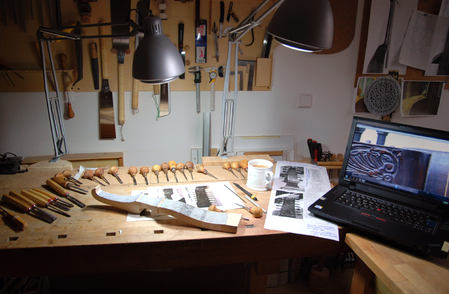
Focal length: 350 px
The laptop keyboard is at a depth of 91 centimeters.
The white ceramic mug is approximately 8 centimeters in width.
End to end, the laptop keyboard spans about 26 centimeters.
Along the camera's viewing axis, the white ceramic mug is 110 centimeters out.
